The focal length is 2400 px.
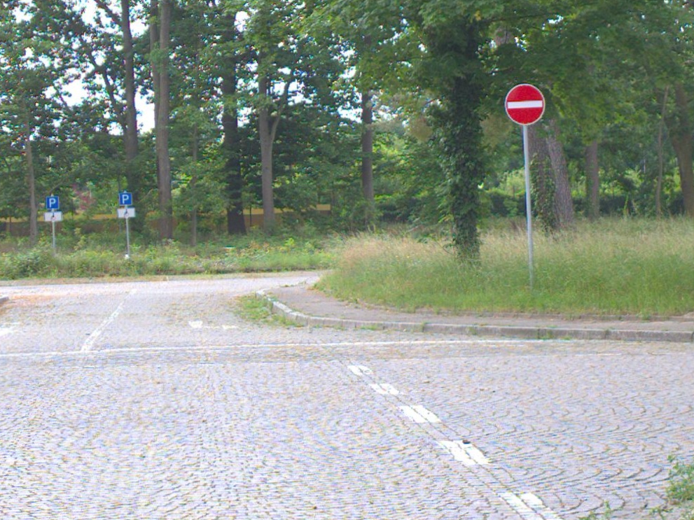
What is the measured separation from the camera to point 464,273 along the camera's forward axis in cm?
3817

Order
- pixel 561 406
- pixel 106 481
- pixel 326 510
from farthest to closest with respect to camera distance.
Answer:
pixel 561 406 → pixel 106 481 → pixel 326 510

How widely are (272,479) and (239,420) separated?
4.11 metres

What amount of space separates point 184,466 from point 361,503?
2265 millimetres

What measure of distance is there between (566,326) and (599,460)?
17.5 metres

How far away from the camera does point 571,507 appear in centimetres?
1246

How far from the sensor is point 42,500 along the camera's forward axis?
13115 millimetres

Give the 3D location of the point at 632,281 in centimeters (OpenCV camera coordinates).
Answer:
(395, 30, 3347)

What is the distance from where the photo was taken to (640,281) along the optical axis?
110 ft

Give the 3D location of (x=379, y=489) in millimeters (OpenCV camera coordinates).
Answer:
(185, 1273, 13432)

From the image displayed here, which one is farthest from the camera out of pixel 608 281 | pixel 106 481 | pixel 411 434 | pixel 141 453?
pixel 608 281

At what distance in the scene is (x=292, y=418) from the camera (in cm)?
1821

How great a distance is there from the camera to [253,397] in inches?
803

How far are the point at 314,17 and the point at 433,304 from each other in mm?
6072

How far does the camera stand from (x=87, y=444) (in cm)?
1638

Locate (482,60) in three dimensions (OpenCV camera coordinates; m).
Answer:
(2.25, -3.28, 39.88)

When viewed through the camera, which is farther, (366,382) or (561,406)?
(366,382)

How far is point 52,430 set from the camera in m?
17.6

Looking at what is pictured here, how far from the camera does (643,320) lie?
32.5 metres

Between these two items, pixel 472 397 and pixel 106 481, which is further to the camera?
pixel 472 397

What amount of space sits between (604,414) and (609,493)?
190 inches

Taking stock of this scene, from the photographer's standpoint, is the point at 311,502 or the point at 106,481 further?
the point at 106,481

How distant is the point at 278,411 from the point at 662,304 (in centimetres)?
1440
